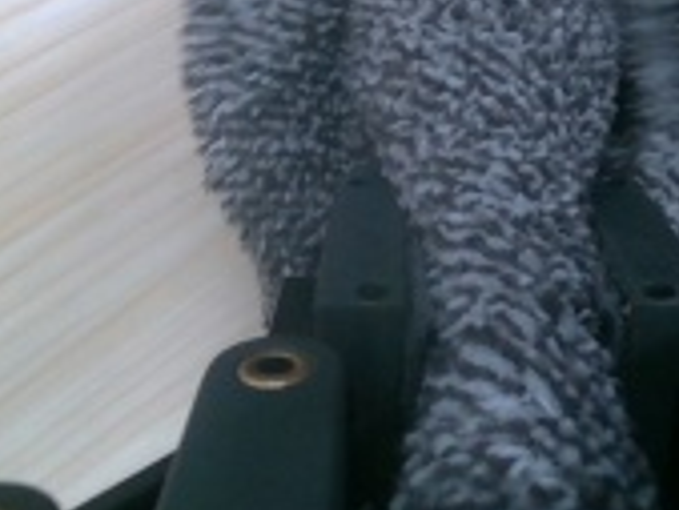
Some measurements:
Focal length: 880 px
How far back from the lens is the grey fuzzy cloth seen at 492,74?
That's 9.4 centimetres.
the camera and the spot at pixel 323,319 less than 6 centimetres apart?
No
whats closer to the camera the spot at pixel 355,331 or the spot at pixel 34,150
The spot at pixel 355,331, I think.
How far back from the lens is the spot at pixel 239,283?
About 18.2 centimetres from the camera.
